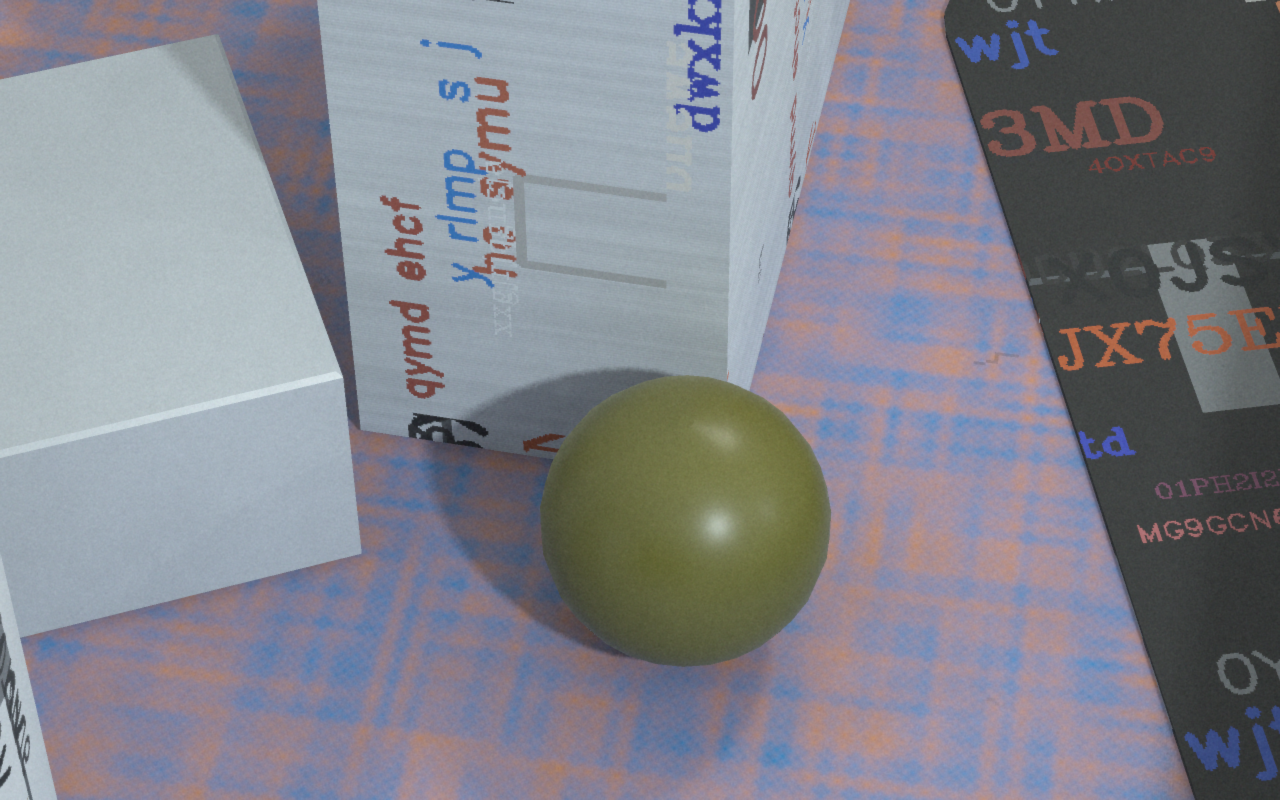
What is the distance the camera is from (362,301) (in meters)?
0.494

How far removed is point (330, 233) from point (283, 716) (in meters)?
0.103

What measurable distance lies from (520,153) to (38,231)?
7.9cm

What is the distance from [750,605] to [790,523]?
1.3cm

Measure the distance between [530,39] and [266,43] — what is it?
14.4 centimetres

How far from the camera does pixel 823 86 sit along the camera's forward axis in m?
0.565

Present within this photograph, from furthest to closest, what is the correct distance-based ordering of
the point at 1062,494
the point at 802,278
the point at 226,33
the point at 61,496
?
1. the point at 226,33
2. the point at 802,278
3. the point at 1062,494
4. the point at 61,496

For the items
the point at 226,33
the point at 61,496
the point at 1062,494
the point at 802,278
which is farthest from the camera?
the point at 226,33

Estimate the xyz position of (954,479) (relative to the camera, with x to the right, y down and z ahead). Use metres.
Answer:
(0.050, 0.013, 0.509)

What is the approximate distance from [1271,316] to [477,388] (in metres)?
0.133

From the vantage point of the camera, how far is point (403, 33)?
45.3 centimetres

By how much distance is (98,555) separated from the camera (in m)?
0.480

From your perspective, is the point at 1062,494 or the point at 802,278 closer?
the point at 1062,494

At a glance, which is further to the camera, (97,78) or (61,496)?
(97,78)

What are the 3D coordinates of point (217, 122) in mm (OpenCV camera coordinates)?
(-66, -44, 507)

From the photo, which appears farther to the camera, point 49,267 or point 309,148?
point 309,148

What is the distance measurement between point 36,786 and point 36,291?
0.323ft

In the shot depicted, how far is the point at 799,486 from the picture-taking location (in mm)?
462

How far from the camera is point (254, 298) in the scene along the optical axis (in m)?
0.480

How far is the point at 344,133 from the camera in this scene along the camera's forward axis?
1.539 feet

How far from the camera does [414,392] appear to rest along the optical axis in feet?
1.663

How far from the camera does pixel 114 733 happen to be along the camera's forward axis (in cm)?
47.6

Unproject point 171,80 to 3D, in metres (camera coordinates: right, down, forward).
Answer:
(-0.075, -0.051, 0.514)
